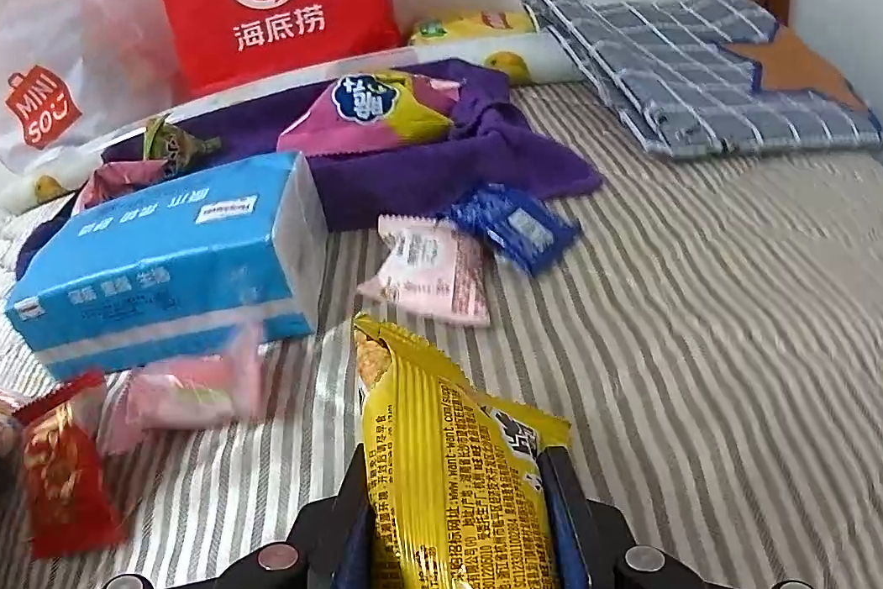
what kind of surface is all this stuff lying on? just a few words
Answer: a bed with a striped cover
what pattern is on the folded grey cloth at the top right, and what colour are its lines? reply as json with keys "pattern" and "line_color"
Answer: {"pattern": "checked", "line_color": "white"}
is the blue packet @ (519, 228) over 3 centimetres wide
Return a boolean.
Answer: True
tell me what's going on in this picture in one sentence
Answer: a gripper is holding a yellow snack packet above a bed scattered with small wrapped snacks, a blue tissue pack, some cloths and a couple of bags.
